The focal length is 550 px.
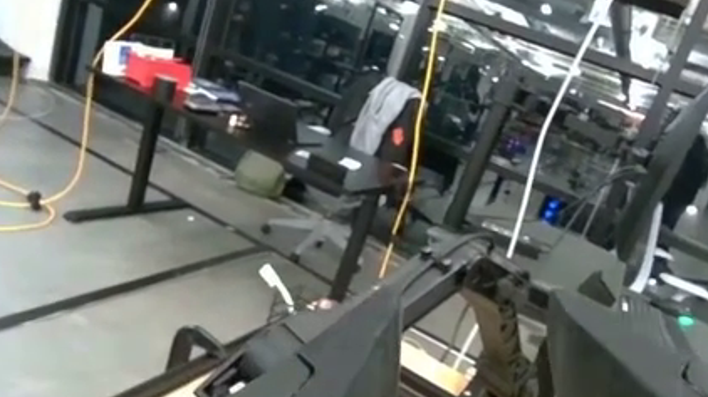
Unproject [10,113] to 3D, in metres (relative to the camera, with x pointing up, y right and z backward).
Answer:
(0.587, -2.353, -4.078)

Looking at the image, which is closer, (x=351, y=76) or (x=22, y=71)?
(x=351, y=76)

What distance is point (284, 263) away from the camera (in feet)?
10.316

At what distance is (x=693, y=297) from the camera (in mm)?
2533

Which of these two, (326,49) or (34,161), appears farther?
(326,49)

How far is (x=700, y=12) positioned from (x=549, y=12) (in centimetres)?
86.4

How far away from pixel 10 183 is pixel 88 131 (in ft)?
4.156

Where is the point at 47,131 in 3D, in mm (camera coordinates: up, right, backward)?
(453, -2071, -3991)

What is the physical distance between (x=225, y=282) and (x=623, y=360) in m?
2.809

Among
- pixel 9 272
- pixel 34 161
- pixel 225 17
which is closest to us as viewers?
pixel 9 272

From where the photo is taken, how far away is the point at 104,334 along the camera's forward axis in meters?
2.122

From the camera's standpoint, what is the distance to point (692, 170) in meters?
3.129

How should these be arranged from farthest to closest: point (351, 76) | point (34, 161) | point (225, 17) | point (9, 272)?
1. point (225, 17)
2. point (351, 76)
3. point (34, 161)
4. point (9, 272)

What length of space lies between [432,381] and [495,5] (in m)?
3.105

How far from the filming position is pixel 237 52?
14.614ft

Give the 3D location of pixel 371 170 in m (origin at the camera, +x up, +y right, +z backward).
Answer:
(0.129, 0.088, -2.518)

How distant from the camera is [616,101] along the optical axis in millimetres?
3199

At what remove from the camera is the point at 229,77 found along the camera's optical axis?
4450mm

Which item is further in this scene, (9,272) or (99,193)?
(99,193)

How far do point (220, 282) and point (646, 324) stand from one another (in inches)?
80.08

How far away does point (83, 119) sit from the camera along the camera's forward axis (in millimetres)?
4472

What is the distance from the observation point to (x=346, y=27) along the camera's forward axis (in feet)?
13.243

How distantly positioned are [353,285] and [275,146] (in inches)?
43.47
